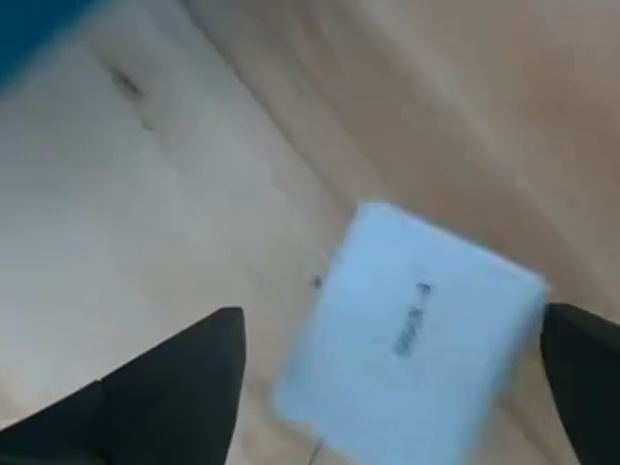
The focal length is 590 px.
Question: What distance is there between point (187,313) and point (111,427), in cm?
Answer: 9.5

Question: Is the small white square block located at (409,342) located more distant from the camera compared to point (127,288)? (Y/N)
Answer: N

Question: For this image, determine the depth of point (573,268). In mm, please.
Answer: 134

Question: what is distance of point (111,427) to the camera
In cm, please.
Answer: 6.3

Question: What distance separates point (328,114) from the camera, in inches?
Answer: 6.0

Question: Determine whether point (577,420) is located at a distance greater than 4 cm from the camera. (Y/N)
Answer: Y

